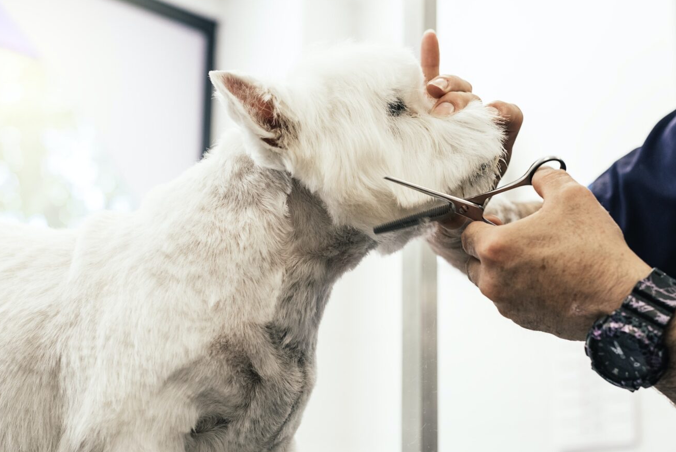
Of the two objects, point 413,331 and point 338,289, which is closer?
point 413,331

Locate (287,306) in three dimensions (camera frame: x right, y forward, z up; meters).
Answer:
(-0.05, 0.65, -0.08)

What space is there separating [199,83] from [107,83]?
393 millimetres

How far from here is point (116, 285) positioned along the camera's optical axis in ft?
2.02

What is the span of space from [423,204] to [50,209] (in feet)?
5.96

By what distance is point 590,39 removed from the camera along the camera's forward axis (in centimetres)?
99

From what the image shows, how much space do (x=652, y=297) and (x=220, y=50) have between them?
2.17 m

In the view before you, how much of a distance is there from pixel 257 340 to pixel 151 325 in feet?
0.33

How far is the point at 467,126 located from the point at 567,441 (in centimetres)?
52

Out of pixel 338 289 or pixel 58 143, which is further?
pixel 58 143

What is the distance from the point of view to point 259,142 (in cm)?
64

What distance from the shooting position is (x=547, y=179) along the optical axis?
69 centimetres

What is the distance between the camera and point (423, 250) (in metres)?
0.94

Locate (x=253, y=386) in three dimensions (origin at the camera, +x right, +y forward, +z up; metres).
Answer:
(-0.08, 0.61, -0.16)

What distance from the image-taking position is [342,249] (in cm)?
70

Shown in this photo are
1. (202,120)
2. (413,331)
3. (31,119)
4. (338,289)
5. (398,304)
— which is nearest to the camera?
(413,331)

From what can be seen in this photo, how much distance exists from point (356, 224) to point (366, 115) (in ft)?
0.41

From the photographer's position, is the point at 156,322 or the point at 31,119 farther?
the point at 31,119

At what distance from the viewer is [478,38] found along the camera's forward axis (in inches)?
40.3

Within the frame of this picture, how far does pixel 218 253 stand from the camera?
0.63 metres

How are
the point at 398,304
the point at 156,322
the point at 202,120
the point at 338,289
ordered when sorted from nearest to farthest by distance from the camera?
the point at 156,322 < the point at 398,304 < the point at 338,289 < the point at 202,120

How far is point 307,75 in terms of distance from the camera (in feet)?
2.38

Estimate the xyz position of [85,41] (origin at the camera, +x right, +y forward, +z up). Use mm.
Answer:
(-900, 2251, 658)
